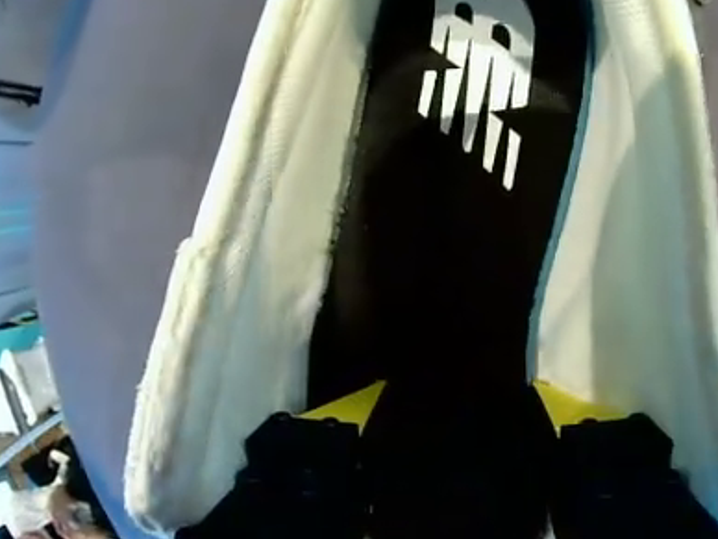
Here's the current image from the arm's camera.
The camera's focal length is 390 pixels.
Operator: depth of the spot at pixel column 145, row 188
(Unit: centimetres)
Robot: The spot at pixel column 145, row 188 sits about 18.3 cm away.
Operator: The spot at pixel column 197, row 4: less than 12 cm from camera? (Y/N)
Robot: N
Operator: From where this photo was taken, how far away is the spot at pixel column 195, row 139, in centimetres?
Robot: 16.6 cm or so.
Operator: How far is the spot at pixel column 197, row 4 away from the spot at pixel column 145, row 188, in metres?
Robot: Best guess: 0.098 m.
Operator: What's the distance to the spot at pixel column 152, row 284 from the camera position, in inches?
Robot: The spot at pixel column 152, row 284 sits about 7.5 in away.
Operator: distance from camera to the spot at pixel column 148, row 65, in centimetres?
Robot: Maybe 17.4 cm.
